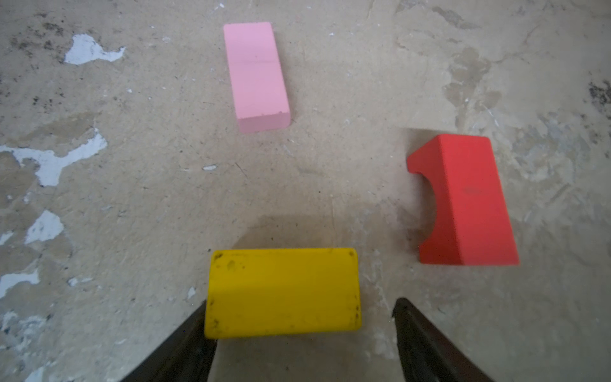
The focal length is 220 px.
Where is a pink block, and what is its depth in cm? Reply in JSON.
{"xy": [256, 75], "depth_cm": 12.1}
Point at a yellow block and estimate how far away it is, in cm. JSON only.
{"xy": [282, 293], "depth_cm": 8.1}
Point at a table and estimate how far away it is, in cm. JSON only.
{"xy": [149, 198], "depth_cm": 11.1}
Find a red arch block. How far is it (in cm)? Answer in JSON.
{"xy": [469, 201], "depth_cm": 10.1}
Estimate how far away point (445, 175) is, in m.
0.103
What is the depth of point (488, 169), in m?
0.106
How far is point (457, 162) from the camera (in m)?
0.105
